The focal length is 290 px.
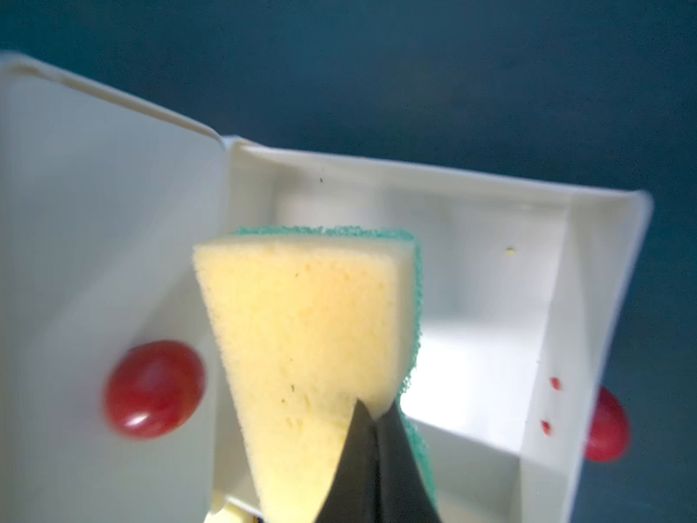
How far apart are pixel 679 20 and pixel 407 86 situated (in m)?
0.134

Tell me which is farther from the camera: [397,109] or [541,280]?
[397,109]

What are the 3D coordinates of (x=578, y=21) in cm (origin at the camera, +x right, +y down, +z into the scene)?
(12.2, -11.9, 14.1)

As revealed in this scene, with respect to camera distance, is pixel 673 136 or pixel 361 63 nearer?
pixel 673 136

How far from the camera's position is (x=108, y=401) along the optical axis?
0.346 feet

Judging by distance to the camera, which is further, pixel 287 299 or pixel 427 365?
pixel 427 365

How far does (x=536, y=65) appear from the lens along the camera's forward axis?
150 millimetres

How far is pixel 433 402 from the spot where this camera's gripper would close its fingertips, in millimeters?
111

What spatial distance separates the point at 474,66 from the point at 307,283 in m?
0.162

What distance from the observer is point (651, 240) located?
13.7 cm

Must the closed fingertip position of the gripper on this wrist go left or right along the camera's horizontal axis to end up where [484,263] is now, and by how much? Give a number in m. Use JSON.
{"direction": "right", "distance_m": 0.074}

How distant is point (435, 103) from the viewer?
17.3 cm

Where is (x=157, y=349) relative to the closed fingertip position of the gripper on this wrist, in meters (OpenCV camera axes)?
(-0.076, -0.017, 0.015)

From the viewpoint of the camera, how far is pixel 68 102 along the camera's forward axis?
83mm

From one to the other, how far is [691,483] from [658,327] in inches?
2.94

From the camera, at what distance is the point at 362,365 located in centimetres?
8.3

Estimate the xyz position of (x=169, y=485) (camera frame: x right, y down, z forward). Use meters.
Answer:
(-0.077, 0.090, 0.137)

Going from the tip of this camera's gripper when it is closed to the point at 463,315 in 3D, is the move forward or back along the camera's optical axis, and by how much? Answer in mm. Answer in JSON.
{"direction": "forward", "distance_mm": 80}

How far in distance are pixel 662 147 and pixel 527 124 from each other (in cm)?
6.3

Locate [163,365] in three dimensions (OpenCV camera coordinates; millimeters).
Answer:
(-64, 33, 108)

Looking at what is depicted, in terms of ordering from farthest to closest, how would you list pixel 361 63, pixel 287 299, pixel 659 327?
pixel 361 63
pixel 659 327
pixel 287 299

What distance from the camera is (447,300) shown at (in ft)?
0.590

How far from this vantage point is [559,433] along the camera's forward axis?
127 millimetres

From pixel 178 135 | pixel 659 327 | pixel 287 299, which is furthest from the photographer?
pixel 659 327

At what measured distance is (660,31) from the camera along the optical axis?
0.128m

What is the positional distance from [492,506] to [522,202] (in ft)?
0.567

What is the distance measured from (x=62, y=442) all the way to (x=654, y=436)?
0.252m
